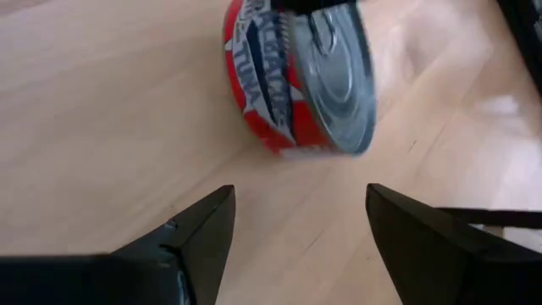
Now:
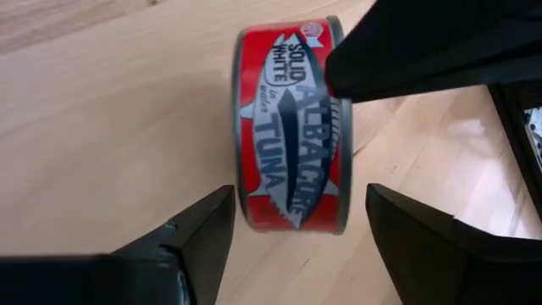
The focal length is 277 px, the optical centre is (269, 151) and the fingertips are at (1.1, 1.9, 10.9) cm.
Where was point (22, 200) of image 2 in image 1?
[21, 161]
